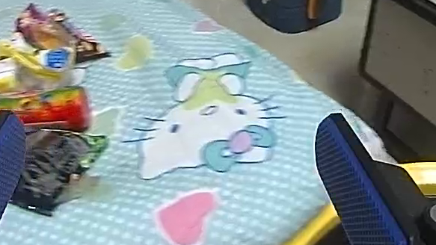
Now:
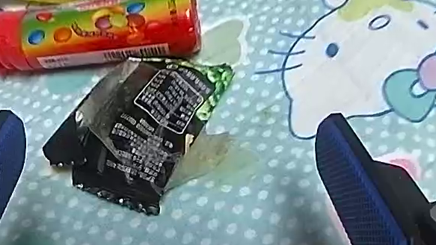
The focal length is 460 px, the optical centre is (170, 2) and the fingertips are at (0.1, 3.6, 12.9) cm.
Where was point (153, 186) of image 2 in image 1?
[50, 199]
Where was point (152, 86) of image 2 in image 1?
[54, 145]
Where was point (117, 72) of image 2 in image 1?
[34, 136]
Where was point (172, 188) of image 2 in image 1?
[62, 202]
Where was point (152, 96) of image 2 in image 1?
[53, 150]
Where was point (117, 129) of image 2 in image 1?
[31, 167]
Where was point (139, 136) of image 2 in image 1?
[43, 171]
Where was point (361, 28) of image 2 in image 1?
[196, 114]
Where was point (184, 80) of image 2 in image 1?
[74, 142]
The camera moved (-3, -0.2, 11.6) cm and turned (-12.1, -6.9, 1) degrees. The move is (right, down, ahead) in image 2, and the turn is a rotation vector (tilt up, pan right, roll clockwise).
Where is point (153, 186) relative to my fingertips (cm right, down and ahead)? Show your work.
Same point in image 1: (50, 199)
Lens distortion: too large to triangulate
Depth ≈ 14.1 cm
Right of the camera ≈ -0.6 cm
Down from the camera ≈ 6.0 cm
Offset = (right, down, depth) − fingertips = (-0.6, 6.0, 14.1) − (0.1, 3.6, 12.9) = (-0.7, 2.4, 1.2) cm
Would closing now pinch that exact spot? no
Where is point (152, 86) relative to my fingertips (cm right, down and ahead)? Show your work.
Same point in image 1: (54, 145)
Lens distortion: too large to triangulate
Depth ≈ 17.0 cm
Right of the camera = (x − centre x) × depth ÷ focal length = (152 − 170) × 17.0 ÷ 460 = -0.7 cm
Down from the camera = (y − centre y) × depth ÷ focal length = (86 − 2) × 17.0 ÷ 460 = 3.1 cm
Offset = (right, down, depth) − fingertips = (-0.7, 3.1, 17.0) − (0.1, 3.6, 12.9) = (-0.8, -0.5, 4.1) cm
Would closing now pinch that exact spot? no
